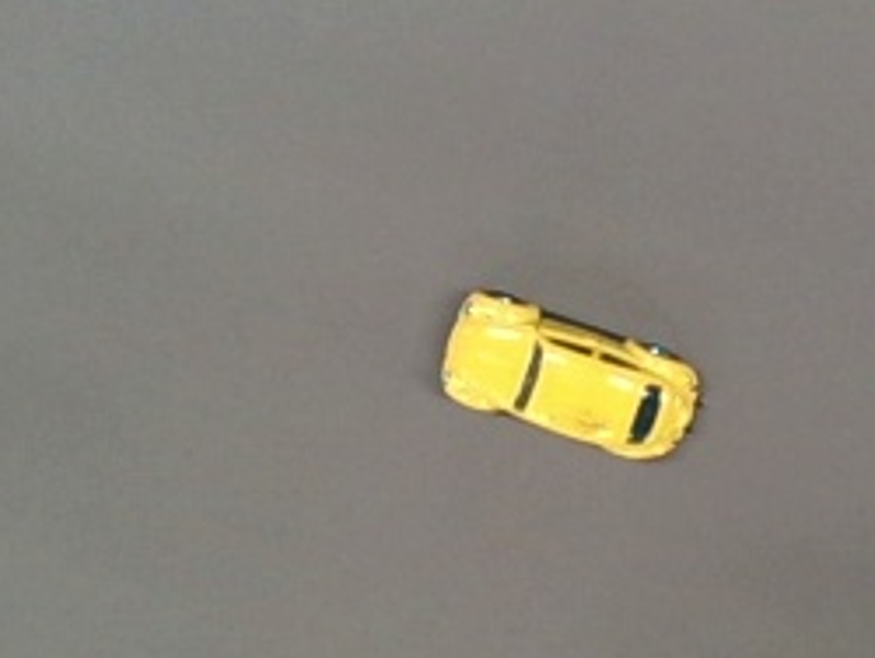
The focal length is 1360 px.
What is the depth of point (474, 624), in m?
0.604
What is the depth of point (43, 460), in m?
0.600
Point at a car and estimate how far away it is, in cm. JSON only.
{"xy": [533, 365], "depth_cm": 54.9}
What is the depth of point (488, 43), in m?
0.559
